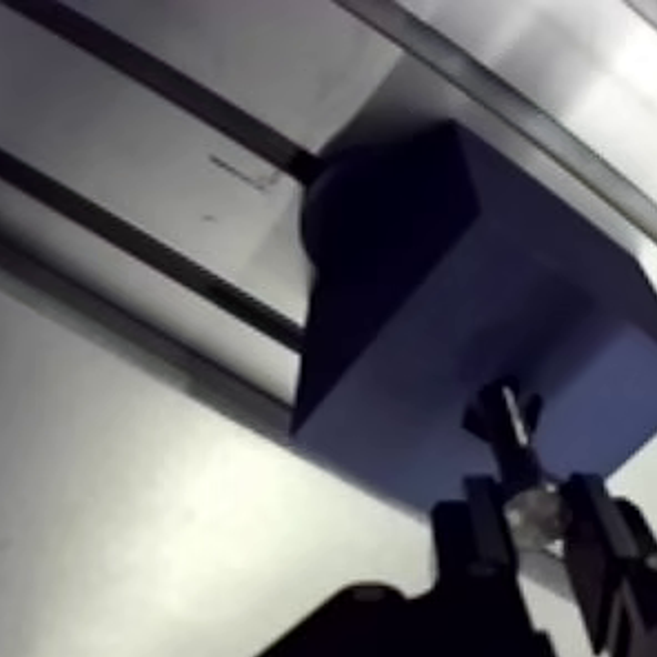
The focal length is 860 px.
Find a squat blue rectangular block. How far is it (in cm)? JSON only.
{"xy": [467, 311], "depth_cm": 18.8}
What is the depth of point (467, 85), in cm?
22.8
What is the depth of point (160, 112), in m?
0.226
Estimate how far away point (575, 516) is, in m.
0.166
